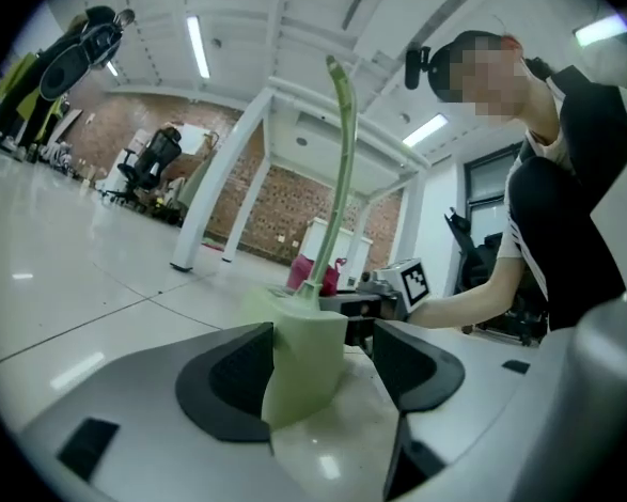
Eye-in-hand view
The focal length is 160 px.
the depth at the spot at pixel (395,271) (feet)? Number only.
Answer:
0.7
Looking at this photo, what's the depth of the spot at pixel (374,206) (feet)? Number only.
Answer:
10.2
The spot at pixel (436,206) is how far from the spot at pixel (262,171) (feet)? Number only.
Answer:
9.3
